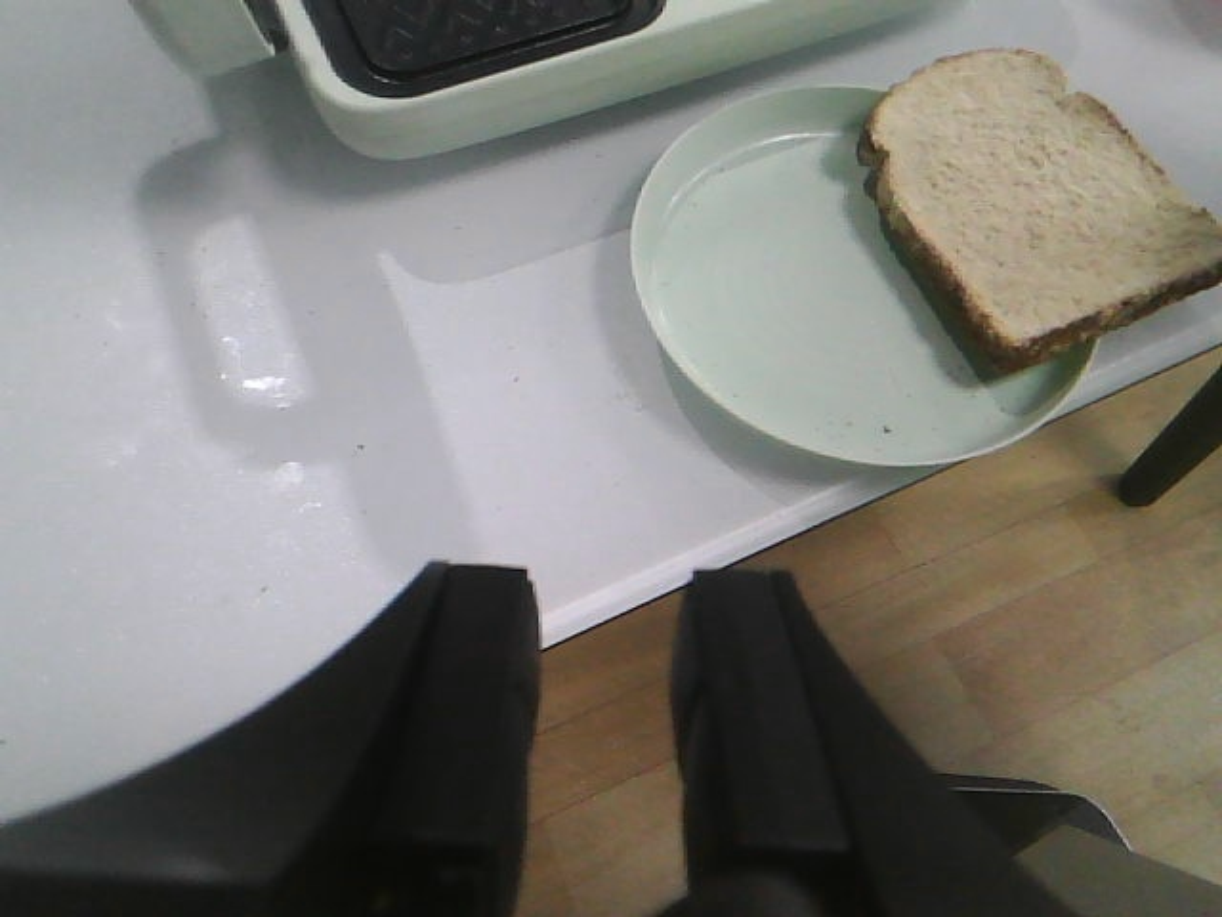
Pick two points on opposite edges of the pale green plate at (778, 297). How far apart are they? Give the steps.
True span: about 17.4 cm
Edge pixels: (691, 128), (969, 455)
Span in the image = sqrt((969 - 691)^2 + (455 - 128)^2) = 429 px
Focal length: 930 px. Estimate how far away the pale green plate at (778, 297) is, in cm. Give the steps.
Depth = focal length * true span / span in the image = 930 * 17.4 / 429 = 37.7 cm
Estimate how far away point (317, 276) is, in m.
0.38
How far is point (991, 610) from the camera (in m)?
1.12
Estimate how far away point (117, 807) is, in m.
0.06
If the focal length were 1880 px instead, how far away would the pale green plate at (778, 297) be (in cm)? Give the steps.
Depth = focal length * true span / span in the image = 1880 * 17.4 / 429 = 76.3 cm
